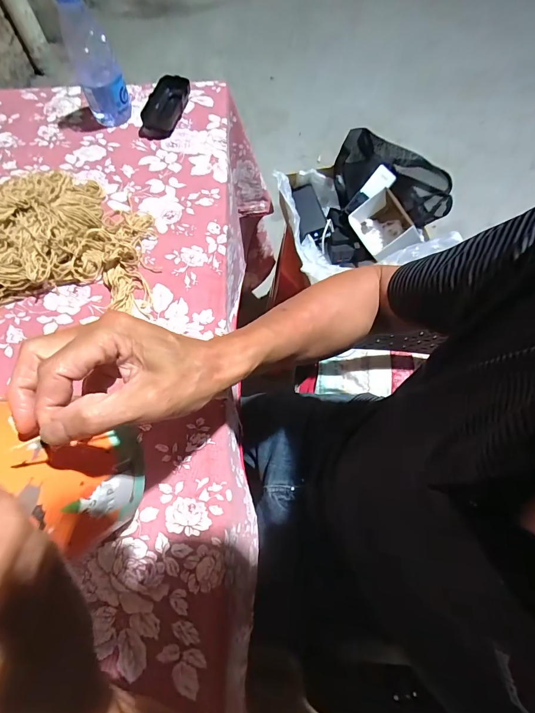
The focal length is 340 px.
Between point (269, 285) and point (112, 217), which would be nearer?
point (112, 217)

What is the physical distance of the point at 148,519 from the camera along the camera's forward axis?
0.337 metres

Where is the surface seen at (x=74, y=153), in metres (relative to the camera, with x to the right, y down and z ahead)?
(-0.305, -0.319, 0.533)

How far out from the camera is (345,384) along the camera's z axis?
68.4 centimetres

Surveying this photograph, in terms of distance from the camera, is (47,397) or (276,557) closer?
(47,397)

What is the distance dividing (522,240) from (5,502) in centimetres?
36.8

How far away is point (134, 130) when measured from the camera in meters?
0.553

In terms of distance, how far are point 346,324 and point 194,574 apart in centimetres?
28.9

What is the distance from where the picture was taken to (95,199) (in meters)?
0.485

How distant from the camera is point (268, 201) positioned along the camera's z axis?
813 mm

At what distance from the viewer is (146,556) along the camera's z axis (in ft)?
1.065

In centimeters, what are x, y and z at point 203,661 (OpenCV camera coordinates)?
(-5.8, 27.7, 29.6)

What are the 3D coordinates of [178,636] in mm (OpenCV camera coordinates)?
(-83, 258, 301)

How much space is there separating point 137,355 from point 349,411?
453 mm

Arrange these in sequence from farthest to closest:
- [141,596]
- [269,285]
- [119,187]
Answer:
[269,285]
[119,187]
[141,596]

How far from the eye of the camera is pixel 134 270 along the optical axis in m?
0.446

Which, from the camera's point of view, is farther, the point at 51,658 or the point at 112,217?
the point at 112,217

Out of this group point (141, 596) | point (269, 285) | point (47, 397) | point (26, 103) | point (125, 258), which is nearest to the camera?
point (47, 397)

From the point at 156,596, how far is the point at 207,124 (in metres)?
0.655

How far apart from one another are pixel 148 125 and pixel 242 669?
0.778m

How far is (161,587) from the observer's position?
1.034ft

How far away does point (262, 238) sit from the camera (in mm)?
997

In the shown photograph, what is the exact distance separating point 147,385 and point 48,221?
0.355 meters
